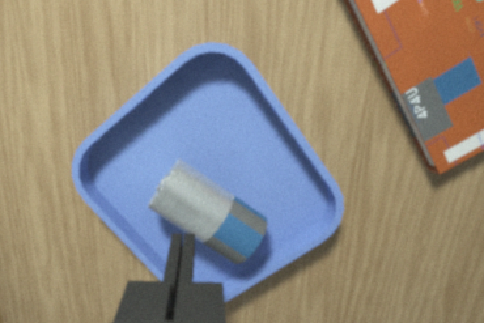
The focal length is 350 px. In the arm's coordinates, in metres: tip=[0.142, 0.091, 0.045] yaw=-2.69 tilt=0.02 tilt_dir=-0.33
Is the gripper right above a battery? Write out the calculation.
Battery: at (208, 212)
Spot straight below the gripper: (186, 221)
Offset right in the picture ≈ 0.012 m
Offset up in the picture ≈ 0.006 m
Picture right, in the arm's axes = (cos(yaw), sin(yaw)) = (cos(-2.69), sin(-2.69)) = (-0.900, -0.436)
Picture up, in the arm's axes = (-sin(yaw), cos(yaw)) = (0.436, -0.900)
Move = offset right × picture right + offset up × picture up = 0.012 × (-0.900, -0.436) + 0.006 × (0.436, -0.900) = (-0.008, -0.011) m
Goal = tip + move = (0.142, 0.091) + (-0.008, -0.011) = (0.134, 0.080) m
Length of the move = √((-0.008)² + (-0.011)²) = 0.014 m
Lined up (within 0.02 m)? 0.014 < 0.02, so yes
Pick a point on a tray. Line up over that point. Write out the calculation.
Tray: at (220, 145)
Spot straight below the gripper: (186, 221)
Offset right in the picture ≈ 0.018 m
Offset up in the picture ≈ 0.035 m
Picture right, in the arm's axes = (cos(yaw), sin(yaw)) = (cos(-2.69), sin(-2.69)) = (-0.900, -0.436)
Picture up, in the arm's axes = (-sin(yaw), cos(yaw)) = (0.436, -0.900)
Move = offset right × picture right + offset up × picture up = 0.018 × (-0.900, -0.436) + 0.035 × (0.436, -0.900) = (-0.001, -0.039) m
Goal = tip + move = (0.142, 0.091) + (-0.001, -0.039) = (0.141, 0.052) m
Length of the move = √((-0.001)² + (-0.039)²) = 0.039 m
Lined up to begin with (within 0.02 m)? 0.039 ≥ 0.02, so no
